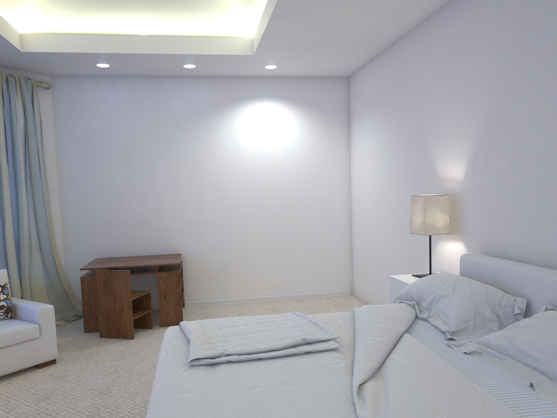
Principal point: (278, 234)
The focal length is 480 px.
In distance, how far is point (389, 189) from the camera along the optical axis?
4476 mm

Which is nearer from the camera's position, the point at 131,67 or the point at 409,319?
the point at 409,319

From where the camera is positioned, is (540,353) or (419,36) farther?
(419,36)

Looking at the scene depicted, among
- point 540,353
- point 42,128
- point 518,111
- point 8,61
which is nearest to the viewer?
point 540,353

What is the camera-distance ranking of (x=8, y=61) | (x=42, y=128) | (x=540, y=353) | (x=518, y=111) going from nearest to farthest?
(x=540, y=353)
(x=518, y=111)
(x=8, y=61)
(x=42, y=128)

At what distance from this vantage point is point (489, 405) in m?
1.55

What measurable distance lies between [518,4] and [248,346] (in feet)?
7.62

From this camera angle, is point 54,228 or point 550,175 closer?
point 550,175

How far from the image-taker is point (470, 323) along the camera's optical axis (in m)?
2.41

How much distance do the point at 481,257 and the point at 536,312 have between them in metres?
0.55

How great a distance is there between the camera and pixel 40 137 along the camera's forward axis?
15.6 feet

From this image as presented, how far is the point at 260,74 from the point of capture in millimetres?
5178

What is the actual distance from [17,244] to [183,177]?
5.71 feet

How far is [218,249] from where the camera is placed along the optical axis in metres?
5.37

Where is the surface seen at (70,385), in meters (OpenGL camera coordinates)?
(-1.39, -1.00, -3.23)

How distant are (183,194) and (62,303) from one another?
1.68 m

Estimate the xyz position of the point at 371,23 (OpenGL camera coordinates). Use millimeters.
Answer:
(717, 1622, -3702)

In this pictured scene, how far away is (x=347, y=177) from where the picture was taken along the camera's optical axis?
5.56 m

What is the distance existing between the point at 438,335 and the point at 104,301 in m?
2.97

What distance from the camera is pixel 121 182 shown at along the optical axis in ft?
16.8

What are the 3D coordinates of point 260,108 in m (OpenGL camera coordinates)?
(-0.20, 1.40, -5.32)

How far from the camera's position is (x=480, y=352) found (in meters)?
2.10

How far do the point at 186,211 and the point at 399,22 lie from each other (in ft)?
9.35
